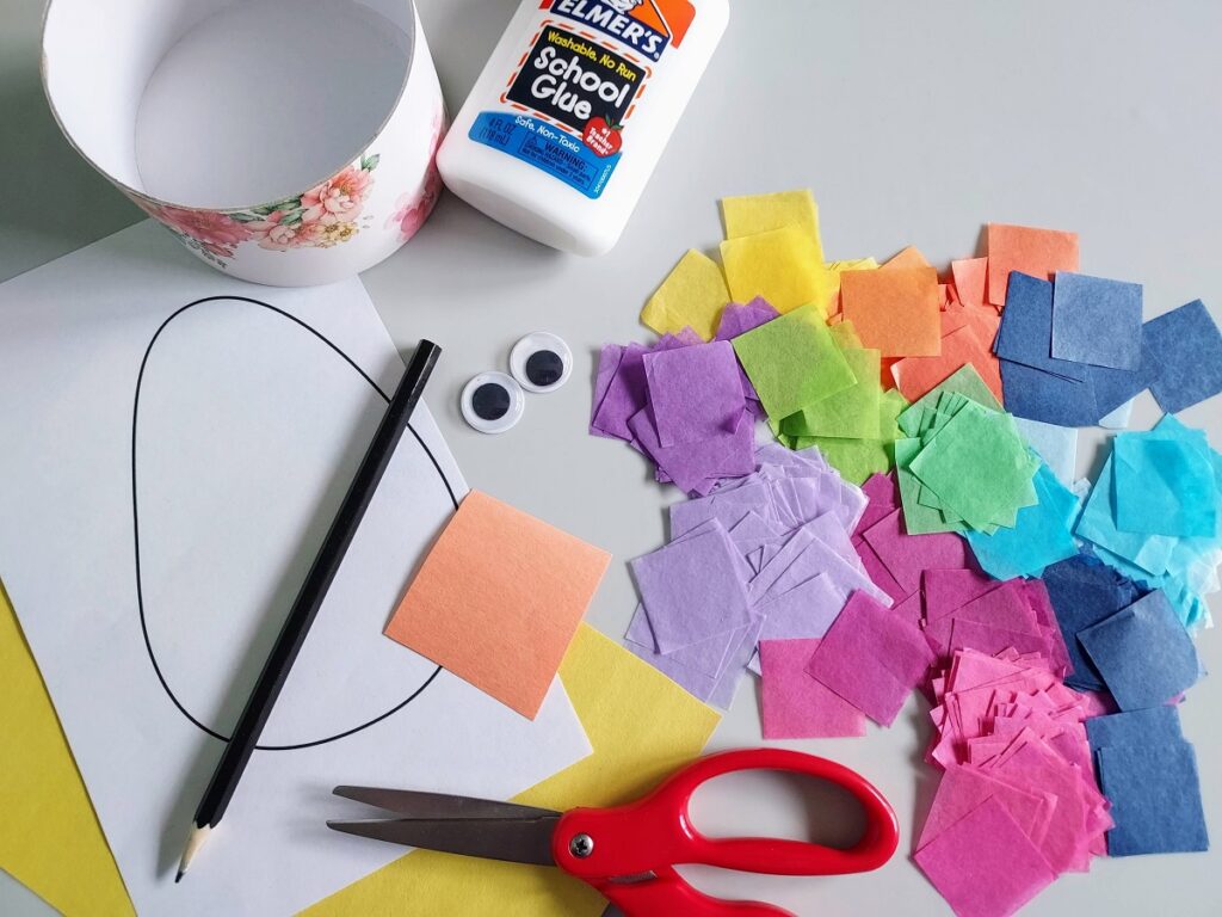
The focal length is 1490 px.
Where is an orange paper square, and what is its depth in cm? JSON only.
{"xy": [499, 601], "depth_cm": 44.3}
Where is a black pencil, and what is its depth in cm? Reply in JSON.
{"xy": [310, 601], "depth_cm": 43.0}
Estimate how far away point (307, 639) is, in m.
0.44
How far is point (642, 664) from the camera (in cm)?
44.0
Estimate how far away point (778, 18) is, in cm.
46.3
